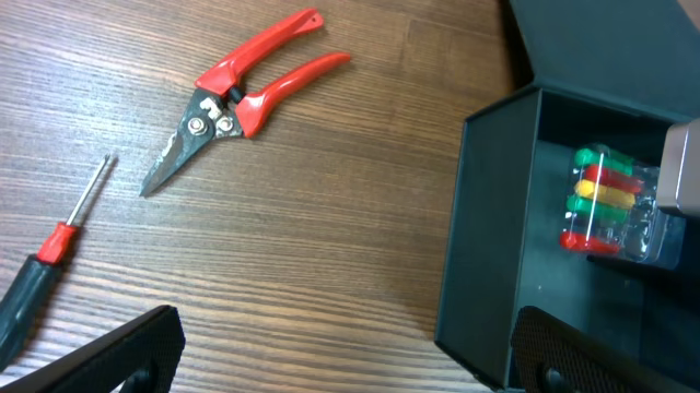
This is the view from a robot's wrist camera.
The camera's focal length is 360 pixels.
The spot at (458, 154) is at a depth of 28.5 cm.
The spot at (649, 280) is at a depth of 31.2 cm.
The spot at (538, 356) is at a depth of 8.4 cm.
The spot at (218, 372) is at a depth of 24.0 cm.
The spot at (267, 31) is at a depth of 24.0 cm.
